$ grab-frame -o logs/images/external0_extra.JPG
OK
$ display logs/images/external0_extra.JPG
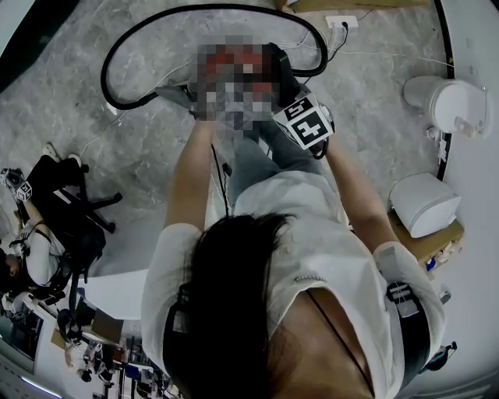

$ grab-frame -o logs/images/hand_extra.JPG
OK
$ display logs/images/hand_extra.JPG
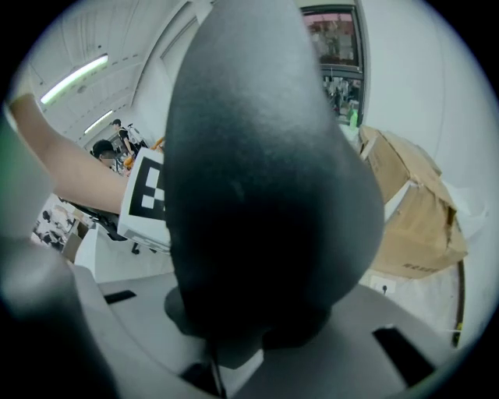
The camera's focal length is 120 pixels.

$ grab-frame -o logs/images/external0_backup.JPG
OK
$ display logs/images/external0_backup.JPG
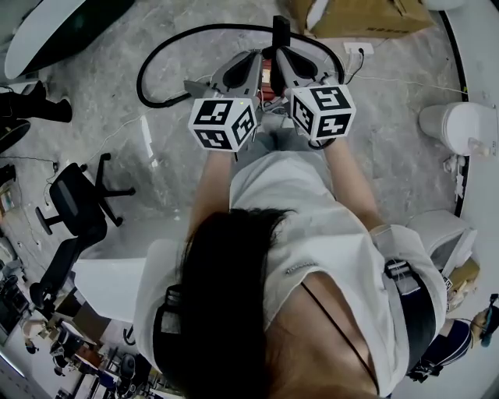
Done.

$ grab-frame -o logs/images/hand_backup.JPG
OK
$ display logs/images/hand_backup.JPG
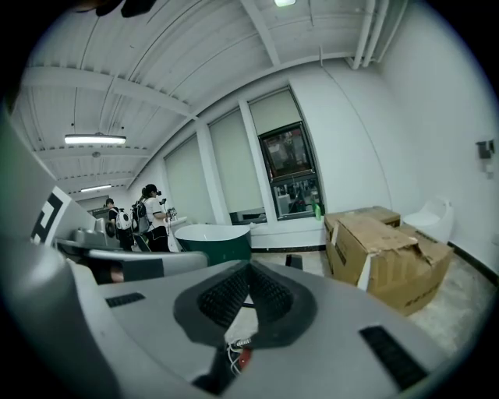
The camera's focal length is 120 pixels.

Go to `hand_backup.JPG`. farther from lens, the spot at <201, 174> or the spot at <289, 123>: The spot at <201, 174>
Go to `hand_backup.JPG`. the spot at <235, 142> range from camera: 6 feet
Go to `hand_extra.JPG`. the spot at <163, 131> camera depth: 9 feet
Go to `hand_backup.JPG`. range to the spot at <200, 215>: 8 feet
